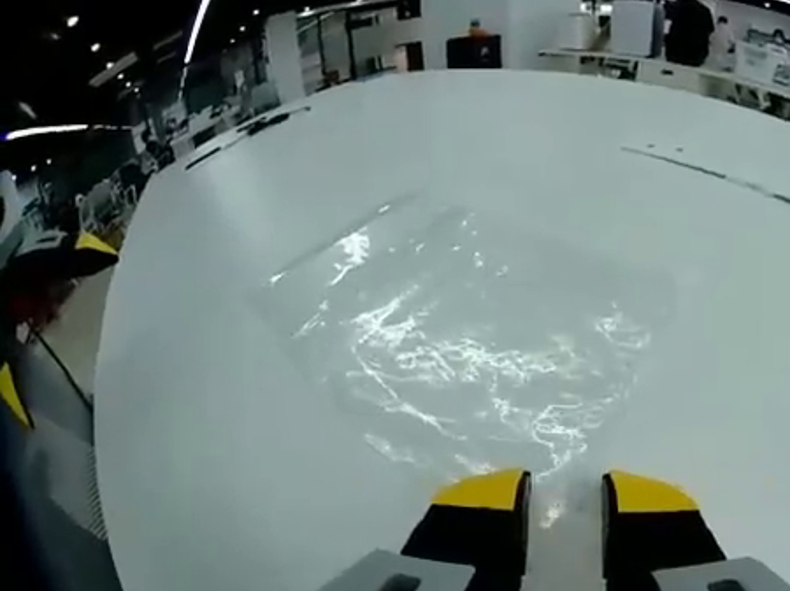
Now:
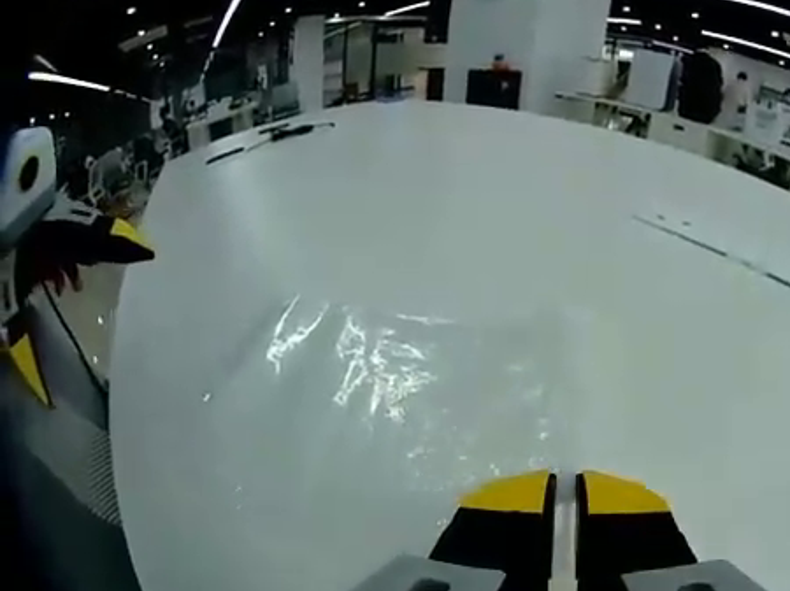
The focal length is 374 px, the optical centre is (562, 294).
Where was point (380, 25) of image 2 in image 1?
[352, 11]
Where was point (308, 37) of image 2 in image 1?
[280, 35]
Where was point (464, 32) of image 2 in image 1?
[437, 4]
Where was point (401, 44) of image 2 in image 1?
[376, 26]
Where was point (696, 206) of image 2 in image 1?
[693, 137]
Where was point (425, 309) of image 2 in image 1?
[408, 262]
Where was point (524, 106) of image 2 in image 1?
[506, 66]
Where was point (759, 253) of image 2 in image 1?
[765, 178]
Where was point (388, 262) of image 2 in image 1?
[370, 222]
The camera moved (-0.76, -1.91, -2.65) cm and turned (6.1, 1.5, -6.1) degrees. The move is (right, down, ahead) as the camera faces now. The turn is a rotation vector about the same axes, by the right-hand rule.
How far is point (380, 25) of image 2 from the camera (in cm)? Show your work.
In image 1: (352, 11)
Lens distortion: too large to triangulate
Depth ≈ 424.0 cm
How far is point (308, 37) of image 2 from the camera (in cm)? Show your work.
In image 1: (280, 35)
Lens distortion: too large to triangulate
Depth ≈ 363.2 cm
